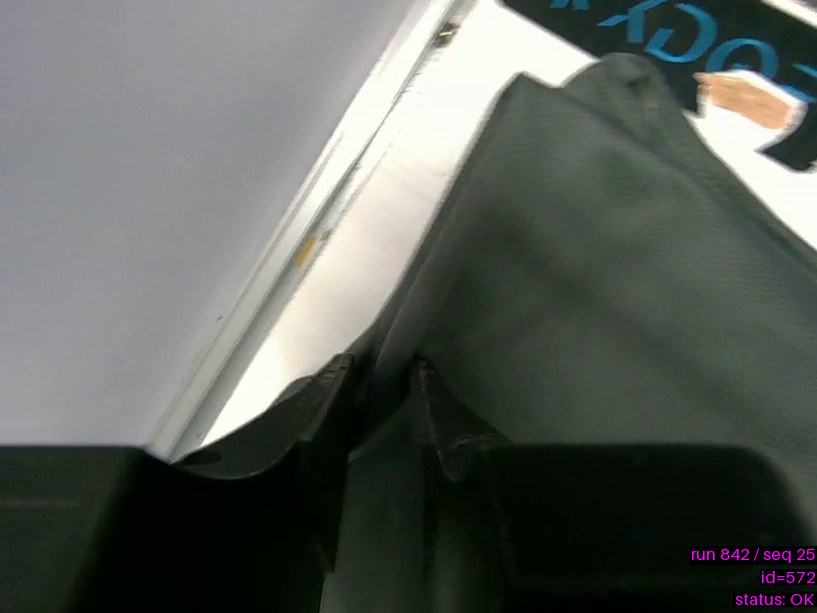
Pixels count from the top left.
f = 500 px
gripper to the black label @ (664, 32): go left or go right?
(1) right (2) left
1

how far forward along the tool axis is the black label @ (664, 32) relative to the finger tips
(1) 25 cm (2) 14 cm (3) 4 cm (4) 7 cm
4

